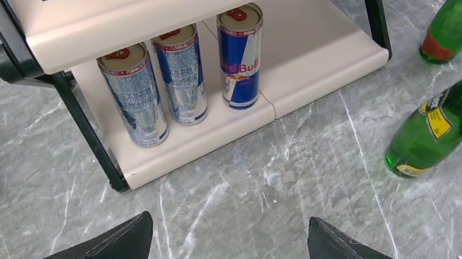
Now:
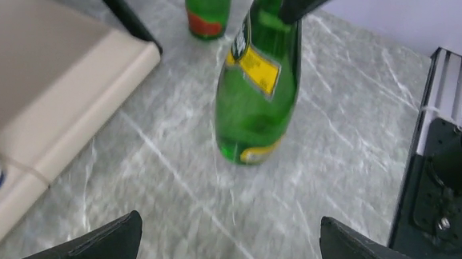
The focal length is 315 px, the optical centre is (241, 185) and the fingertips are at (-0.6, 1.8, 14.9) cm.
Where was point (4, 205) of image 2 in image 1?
[247, 119]
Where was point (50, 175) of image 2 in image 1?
[278, 113]
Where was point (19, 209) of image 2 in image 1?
[253, 125]
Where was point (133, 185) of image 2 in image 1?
[327, 144]
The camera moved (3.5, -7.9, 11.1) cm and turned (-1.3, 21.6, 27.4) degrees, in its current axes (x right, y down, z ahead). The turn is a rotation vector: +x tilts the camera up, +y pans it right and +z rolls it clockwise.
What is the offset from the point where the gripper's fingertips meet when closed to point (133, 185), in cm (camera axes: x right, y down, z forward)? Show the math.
In image 1: (327, 144)
Lens distortion: small
With the camera's turn undone = (327, 144) rotated by (1.3, -21.6, -27.4) degrees = (181, 131)
Shift in y = 131 - 185 = -54 px
Pixels from centre = 131 - 185 = -54 px
Depth = (focal length * move down - pixels from centre * move ahead) / shift = (315 * (-7.9) - (-54) * 11.1) / (-54) = (-2488.5 - (-599.4)) / (-54) = -1889.1 / (-54) = 35.0 cm
Right of the camera = (x - centre x) * depth / focal length = (133 - 241) * 35.0 / 315 = -12.0 cm
Down from the camera = (y - centre y) * depth / focal length = (185 - 185) * 35.0 / 315 = 0.0 cm
Offset = (right, down, depth) - fingertips = (-12.0, 0.0, 35.0) - (-0.6, 1.8, 14.9) = (-11.4, -1.8, 20.1) cm
Between the fingers? no
